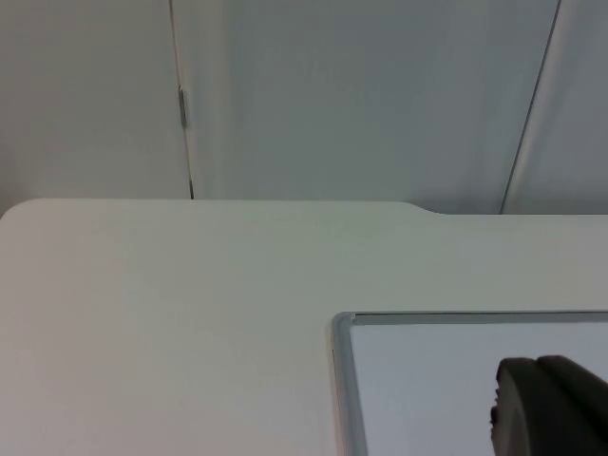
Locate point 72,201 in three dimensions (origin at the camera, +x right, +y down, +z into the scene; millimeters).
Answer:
(-290, -46, 727)

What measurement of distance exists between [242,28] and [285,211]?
220 millimetres

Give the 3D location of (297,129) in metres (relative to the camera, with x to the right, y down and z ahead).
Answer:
(-0.011, -0.130, 0.691)

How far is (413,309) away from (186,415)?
0.242m

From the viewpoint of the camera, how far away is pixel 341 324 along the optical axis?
0.553 m

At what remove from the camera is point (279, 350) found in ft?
1.731

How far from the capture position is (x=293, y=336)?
0.542 m

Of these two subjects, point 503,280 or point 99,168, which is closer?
point 503,280

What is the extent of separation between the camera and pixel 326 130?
69.3 cm

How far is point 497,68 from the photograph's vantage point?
653mm

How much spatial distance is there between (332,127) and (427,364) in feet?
1.011

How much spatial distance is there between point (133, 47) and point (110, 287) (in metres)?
0.253

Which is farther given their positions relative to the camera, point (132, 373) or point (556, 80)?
point (556, 80)

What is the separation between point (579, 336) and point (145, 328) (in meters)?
0.404

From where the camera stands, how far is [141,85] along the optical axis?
0.649m

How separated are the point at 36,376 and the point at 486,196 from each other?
1.830 feet

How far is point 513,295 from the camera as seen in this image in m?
0.600

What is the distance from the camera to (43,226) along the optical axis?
2.233 feet

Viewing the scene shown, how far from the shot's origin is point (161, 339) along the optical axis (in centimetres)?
53.4

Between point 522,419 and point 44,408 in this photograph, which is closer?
point 522,419

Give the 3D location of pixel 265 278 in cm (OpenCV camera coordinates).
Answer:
(-4.4, 4.2, 61.3)

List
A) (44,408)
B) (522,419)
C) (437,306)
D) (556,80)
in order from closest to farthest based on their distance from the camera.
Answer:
(522,419) < (44,408) < (437,306) < (556,80)

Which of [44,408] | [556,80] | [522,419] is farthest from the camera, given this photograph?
[556,80]
